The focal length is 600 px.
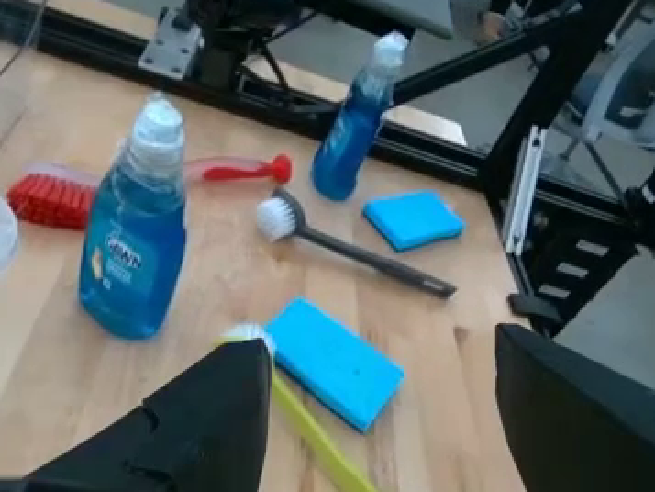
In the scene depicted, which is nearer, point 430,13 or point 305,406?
point 305,406

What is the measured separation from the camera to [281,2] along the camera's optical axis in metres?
0.601

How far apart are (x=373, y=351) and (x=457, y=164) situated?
0.372 meters

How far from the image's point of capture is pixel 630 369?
83.14 inches

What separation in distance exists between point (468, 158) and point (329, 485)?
20.16 inches

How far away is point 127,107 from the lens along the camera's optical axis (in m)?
0.612

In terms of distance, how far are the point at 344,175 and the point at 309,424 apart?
29.2 centimetres

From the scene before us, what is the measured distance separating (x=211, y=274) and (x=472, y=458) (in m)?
0.244

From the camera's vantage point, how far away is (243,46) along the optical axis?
64.5 cm

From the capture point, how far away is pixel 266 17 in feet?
1.991

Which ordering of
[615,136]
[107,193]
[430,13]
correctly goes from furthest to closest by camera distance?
[615,136] → [430,13] → [107,193]

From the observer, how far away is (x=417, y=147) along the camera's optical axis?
0.763 m

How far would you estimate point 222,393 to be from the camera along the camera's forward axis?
0.078m

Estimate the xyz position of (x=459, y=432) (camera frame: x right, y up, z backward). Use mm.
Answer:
(100, -141, -452)

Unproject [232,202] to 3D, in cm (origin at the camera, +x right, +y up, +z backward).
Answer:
(-9.0, 4.0, -55.6)

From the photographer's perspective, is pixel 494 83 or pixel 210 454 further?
pixel 494 83

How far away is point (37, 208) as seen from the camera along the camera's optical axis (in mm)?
443

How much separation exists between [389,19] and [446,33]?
0.100 meters

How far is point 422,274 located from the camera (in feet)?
1.829

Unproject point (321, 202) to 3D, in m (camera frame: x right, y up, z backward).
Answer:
(-0.006, 0.044, -0.611)

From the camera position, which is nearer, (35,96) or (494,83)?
(35,96)

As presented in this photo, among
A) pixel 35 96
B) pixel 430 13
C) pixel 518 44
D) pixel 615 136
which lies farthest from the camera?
pixel 615 136

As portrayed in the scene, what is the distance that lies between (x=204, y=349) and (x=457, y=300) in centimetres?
26.1
